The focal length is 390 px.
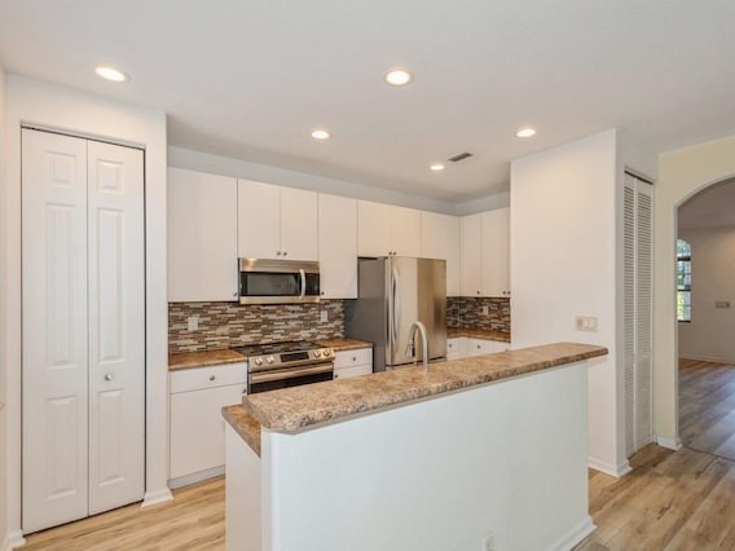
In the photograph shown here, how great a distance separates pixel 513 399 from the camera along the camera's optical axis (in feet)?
5.74

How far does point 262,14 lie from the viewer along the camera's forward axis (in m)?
1.68

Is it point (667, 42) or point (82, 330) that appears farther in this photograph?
point (82, 330)

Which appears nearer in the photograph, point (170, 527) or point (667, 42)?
point (667, 42)

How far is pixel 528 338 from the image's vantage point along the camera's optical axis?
11.2 ft

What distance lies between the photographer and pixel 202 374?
2.88 m

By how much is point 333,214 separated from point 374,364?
1512 millimetres

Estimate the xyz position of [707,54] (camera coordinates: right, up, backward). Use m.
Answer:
(1.70, 1.10, -1.86)

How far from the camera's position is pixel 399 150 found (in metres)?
3.31

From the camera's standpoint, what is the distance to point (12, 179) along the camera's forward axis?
2211 mm

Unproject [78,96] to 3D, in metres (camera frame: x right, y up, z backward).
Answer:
(-1.72, 1.07, -2.39)

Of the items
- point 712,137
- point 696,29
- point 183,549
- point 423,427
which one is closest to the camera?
point 423,427

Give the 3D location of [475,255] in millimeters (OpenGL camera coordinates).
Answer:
(1309, 242, -4621)

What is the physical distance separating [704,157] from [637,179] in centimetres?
56

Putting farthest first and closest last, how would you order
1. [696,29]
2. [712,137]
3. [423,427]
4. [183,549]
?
[712,137] → [183,549] → [696,29] → [423,427]

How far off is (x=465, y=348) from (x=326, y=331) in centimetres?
159

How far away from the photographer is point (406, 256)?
13.3 feet

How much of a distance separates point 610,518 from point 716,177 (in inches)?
109

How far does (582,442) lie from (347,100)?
248cm

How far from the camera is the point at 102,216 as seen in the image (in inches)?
97.3

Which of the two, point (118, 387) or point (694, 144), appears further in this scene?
point (694, 144)

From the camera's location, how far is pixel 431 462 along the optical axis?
4.75 feet

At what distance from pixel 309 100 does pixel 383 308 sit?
1.92 m
